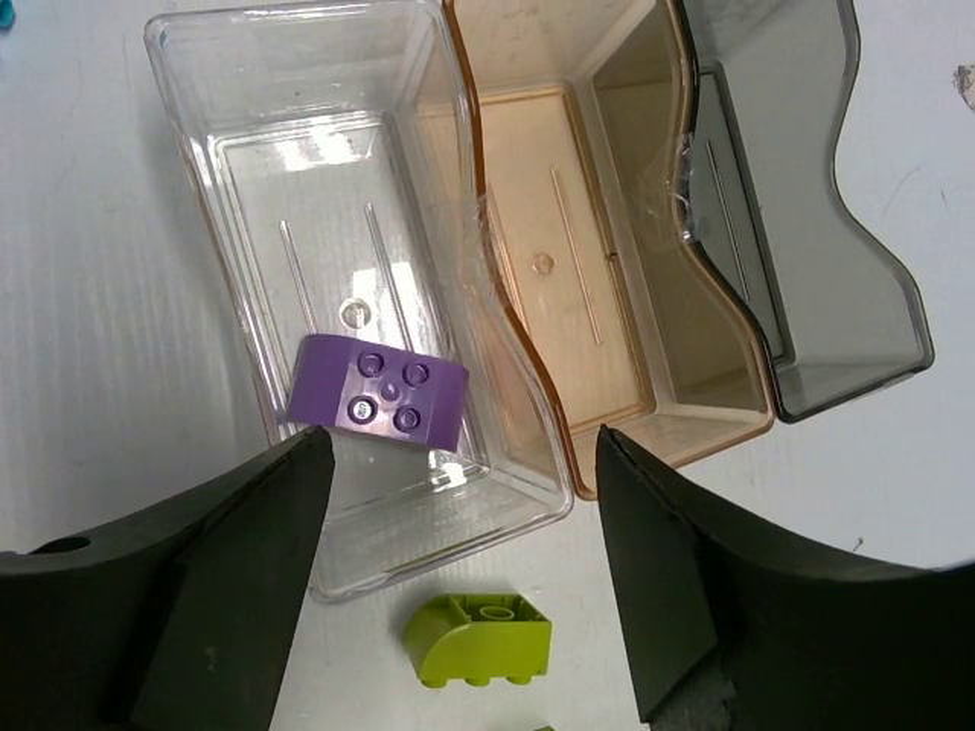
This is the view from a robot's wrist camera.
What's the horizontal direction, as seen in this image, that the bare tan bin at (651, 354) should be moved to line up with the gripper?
left

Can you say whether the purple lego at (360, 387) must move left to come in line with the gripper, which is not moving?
nope

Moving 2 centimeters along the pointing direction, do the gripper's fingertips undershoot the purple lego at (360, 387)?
yep

